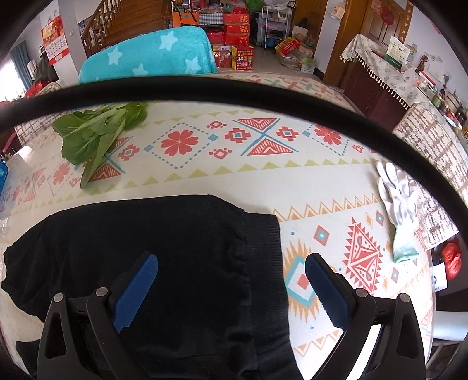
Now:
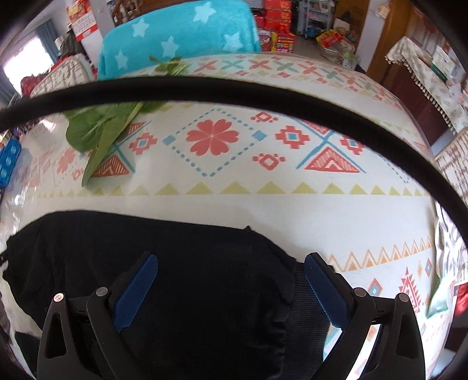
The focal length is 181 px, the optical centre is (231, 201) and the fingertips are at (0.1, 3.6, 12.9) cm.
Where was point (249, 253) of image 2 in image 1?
[210, 208]
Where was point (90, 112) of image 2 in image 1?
[85, 130]
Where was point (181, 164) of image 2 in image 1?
[159, 163]
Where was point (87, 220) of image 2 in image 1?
[87, 212]
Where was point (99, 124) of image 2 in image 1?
[91, 140]
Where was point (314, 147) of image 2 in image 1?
[254, 140]
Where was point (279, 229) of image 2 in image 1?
[230, 194]
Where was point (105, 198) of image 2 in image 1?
[102, 194]
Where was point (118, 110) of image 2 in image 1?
[107, 128]
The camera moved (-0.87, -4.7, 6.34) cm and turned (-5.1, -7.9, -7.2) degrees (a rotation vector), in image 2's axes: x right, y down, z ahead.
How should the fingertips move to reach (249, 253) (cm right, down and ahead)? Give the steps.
Same point in image 1: (210, 208)
Lens distortion: small
Without the rotation = (210, 208) rotated by (5.1, 7.9, 7.2) degrees = (235, 191)
Disparity in y = 191 - 253 = -62 px
Pixels from centre = 191 - 201 = -10 px
Depth = (focal length * move down - pixels from centre * move ahead) / disparity = (181 * (-4.7) - (-10) * 6.34) / (-62) = (-850.7 - (-63.4)) / (-62) = -787.3 / (-62) = 12.7 cm
Right of the camera: about 1.3 cm
Down from the camera: about 3.8 cm
Offset = (right, down, depth) - fingertips = (1.3, 3.8, 12.7) - (0.1, 3.6, 12.9) = (1.2, 0.2, -0.2) cm
Would the fingertips close on that exact spot? yes
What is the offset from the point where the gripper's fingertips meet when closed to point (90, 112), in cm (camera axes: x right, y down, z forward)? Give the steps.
Same point in image 1: (85, 130)
Lens distortion: too large to triangulate
Depth: about 17.6 cm
Right of the camera: about -20.3 cm
Down from the camera: about -12.8 cm
Offset = (right, down, depth) - fingertips = (-20.3, -12.8, 17.6) - (0.1, 3.6, 12.9) = (-20.4, -16.4, 4.7) cm
Would the fingertips close on that exact spot? no
